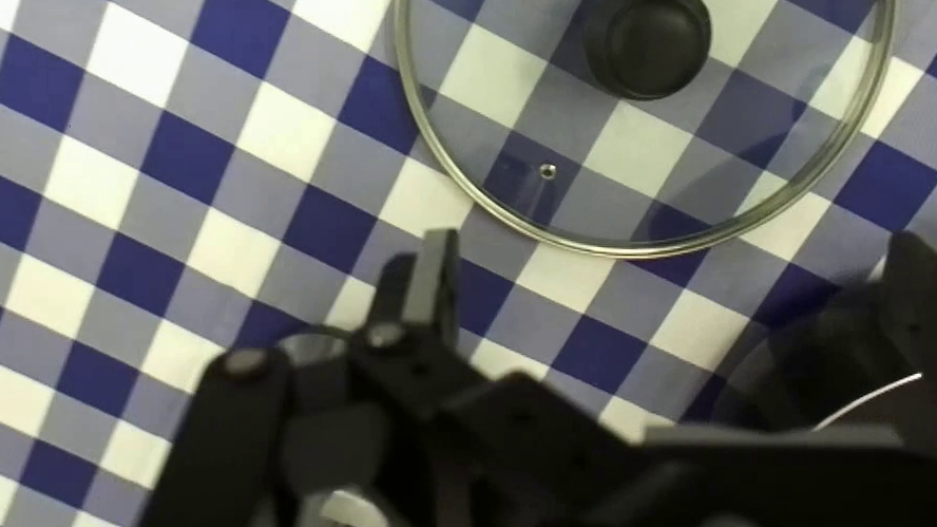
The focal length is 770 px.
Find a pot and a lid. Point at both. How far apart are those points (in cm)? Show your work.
Pot: pixel (822, 365), depth: about 39.6 cm
Lid: pixel (645, 39), depth: about 36.0 cm
Difference in the image plane: about 18.7 cm
Depth difference = 39.6 - 36.0 = 3.6 cm
Straight-line distance = sqrt(difference in the image plane^2 + depth difference^2) = sqrt(18.7^2 + 3.6^2) = 19.0 cm
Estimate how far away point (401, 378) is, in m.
0.11
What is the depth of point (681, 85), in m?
0.37
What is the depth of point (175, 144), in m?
0.44
